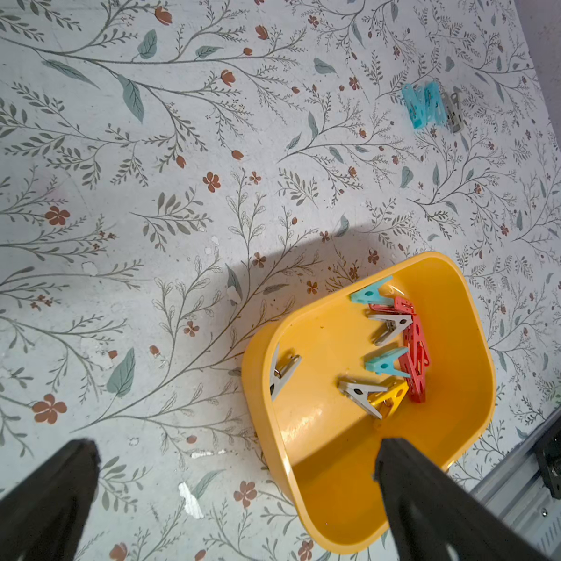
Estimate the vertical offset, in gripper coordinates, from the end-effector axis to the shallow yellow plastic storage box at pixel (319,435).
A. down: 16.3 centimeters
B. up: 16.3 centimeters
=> A
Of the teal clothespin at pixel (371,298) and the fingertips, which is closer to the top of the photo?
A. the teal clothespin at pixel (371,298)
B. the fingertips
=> A
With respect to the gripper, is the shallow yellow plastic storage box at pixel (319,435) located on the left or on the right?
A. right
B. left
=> A
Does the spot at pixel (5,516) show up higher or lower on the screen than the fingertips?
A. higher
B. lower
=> B
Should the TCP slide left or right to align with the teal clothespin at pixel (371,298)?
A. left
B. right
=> B
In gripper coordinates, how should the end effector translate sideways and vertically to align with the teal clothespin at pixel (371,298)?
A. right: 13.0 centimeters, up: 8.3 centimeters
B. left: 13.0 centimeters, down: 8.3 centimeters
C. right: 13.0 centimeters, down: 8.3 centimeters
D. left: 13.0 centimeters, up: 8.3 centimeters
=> C
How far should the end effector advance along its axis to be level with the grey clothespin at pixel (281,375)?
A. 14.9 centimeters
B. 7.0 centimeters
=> A
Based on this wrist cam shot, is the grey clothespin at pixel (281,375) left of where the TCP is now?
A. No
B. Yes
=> A
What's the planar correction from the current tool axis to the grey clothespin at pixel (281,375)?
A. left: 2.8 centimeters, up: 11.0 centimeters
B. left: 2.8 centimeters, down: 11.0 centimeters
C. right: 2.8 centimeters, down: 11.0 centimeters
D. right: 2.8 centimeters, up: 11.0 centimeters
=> C
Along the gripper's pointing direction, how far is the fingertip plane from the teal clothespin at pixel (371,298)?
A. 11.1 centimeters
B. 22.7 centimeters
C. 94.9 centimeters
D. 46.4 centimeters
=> B
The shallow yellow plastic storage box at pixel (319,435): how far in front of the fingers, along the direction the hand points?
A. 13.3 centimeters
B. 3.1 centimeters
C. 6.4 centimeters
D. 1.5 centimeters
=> A
